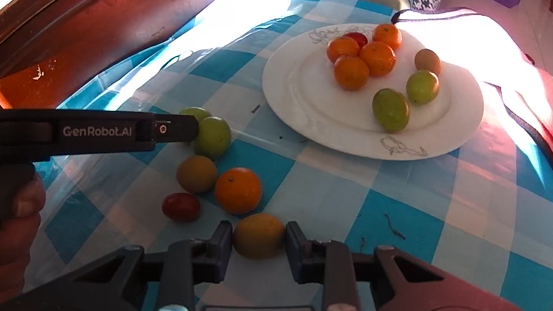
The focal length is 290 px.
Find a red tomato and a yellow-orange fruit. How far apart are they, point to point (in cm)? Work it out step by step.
Red tomato: pixel (181, 207), depth ≈ 18.4 cm
Yellow-orange fruit: pixel (259, 236), depth ≈ 13.1 cm
Gap across the image ≈ 5.1 cm
Depth gap = 18.4 - 13.1 = 5.3 cm
Total distance = √(gap across the image² + depth gap²) = √(5.1² + 5.3²) = 7.4 cm
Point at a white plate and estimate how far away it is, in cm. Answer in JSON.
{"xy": [292, 102], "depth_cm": 22.7}
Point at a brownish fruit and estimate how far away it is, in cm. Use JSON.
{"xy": [427, 61], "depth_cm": 21.7}
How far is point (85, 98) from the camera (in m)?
0.328
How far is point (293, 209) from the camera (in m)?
0.182
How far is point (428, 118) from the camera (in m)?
0.196
